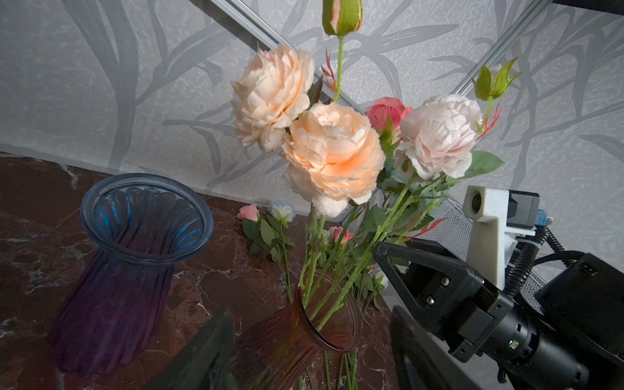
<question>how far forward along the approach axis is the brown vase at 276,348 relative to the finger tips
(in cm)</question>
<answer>About 10.0 cm along the axis.</answer>
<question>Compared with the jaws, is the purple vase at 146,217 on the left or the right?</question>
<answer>Pretty sure it's left.</answer>
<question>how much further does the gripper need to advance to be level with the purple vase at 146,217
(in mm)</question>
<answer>I'd say 134 mm.</answer>
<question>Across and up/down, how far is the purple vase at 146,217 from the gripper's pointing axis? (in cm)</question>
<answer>The gripper should go 17.4 cm to the left and 3.7 cm down.</answer>
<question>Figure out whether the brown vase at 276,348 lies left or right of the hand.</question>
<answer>Left, I think.</answer>
